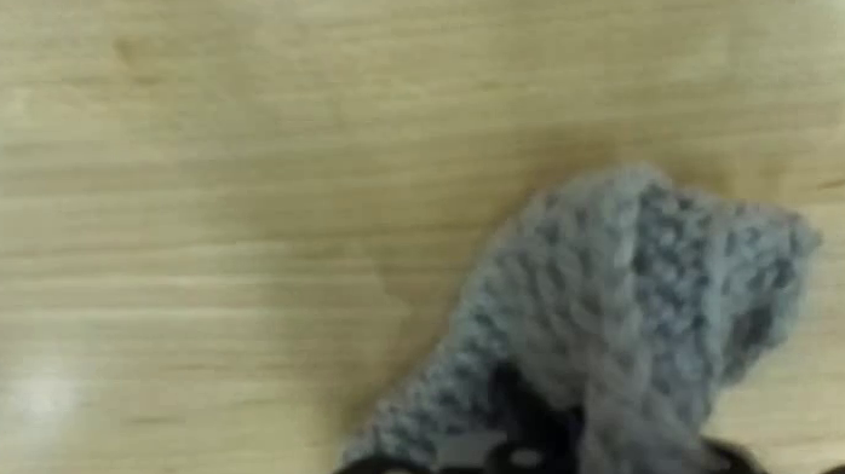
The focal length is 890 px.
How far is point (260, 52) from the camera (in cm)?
13.6
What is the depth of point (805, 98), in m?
0.141
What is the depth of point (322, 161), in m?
0.146
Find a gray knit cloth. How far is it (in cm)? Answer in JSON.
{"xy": [633, 289], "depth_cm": 13.0}
